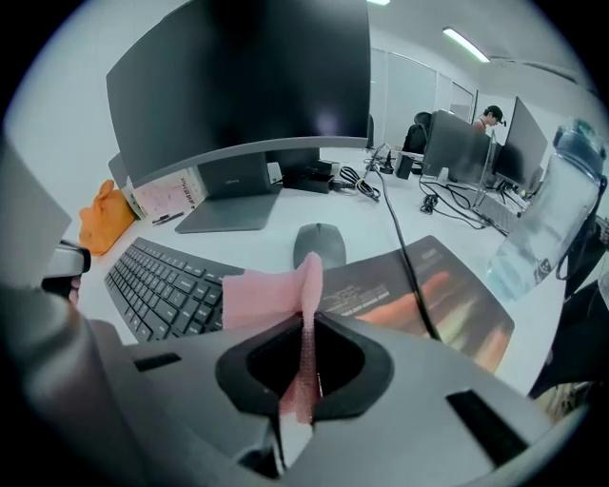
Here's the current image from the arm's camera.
### camera to the dark grey mouse seen at (x=320, y=245) distance pls
Report lengths in metres.
approximately 0.161 metres

### What's the distance to the printed mat seen at (x=429, y=296) from the camera position, in metres?
approximately 0.129 metres

### Determine whether the spot at pixel (x=206, y=306) or the spot at pixel (x=435, y=265) is closer to the camera.
the spot at pixel (x=206, y=306)

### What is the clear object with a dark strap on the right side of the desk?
A water bottle

### The small pink cloth seen at (x=265, y=296) and the spot at pixel (x=428, y=190): which of them is farther from the lens?
the spot at pixel (x=428, y=190)

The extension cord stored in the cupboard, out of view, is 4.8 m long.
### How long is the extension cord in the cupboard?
4.8 m

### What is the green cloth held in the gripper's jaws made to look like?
The cloth in the gripper's jaws is pink, not green.

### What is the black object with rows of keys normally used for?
Typing on a computer

